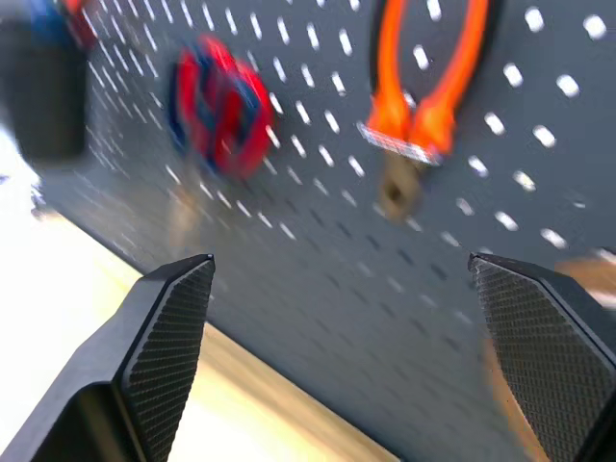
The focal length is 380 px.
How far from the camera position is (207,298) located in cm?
10.1

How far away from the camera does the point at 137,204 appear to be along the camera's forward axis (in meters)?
0.414

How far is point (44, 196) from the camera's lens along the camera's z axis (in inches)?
23.33

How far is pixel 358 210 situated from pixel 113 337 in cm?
19.3

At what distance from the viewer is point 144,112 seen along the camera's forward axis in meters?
0.340

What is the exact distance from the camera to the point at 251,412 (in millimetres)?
325

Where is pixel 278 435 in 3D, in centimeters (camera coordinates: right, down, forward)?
(-2.0, 17.3, 31.3)

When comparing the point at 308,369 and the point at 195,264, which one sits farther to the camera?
the point at 308,369

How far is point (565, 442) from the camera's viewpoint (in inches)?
2.67

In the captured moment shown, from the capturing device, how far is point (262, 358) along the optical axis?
38.8 cm

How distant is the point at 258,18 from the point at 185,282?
21.2 cm

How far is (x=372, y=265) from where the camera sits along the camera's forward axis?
25.5 cm

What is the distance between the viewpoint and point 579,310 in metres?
0.068

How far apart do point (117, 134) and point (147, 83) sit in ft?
0.273

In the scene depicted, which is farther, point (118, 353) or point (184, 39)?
point (184, 39)

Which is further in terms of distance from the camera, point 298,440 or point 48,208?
point 48,208

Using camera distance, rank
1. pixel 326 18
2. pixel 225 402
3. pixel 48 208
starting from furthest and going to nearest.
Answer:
pixel 48 208 → pixel 225 402 → pixel 326 18

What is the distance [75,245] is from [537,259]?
0.523 metres

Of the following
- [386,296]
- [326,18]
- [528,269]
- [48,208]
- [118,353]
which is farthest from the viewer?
[48,208]

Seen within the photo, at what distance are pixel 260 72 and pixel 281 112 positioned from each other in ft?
0.096

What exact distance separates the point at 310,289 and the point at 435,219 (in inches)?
4.89

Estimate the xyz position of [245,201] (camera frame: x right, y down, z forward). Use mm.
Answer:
(-45, -21, 303)

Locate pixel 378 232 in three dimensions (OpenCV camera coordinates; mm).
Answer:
(49, 3, 242)
